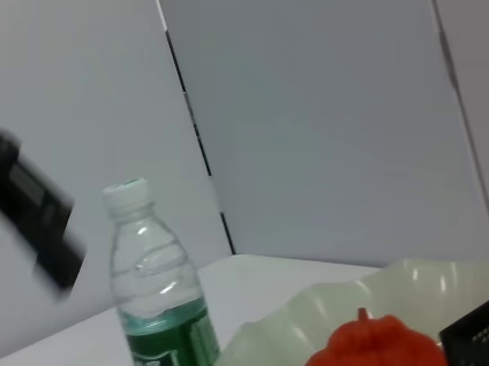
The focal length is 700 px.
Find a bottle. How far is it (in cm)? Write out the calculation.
Position in the image: (159, 323)
Endpoints: (122, 325), (206, 301)
Size in pixels = sqrt((206 - 122)^2 + (325 - 301)^2) = 87 px
Physical size: about 5.9 cm
Distance = focal length * physical size / size in pixels = 700 * 5.9 / 87 = 47.5 cm
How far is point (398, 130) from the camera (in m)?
0.64
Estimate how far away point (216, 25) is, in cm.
82.7
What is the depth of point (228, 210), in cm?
92.9
